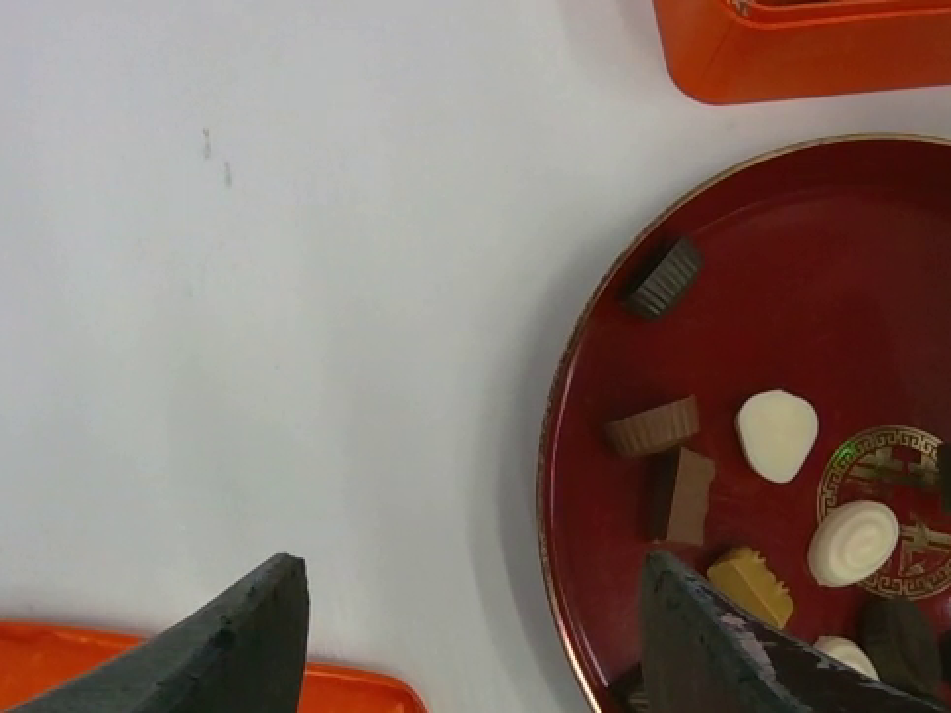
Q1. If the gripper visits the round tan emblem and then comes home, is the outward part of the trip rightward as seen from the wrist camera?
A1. Yes

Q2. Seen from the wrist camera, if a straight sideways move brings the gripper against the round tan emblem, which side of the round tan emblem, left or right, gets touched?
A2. Left

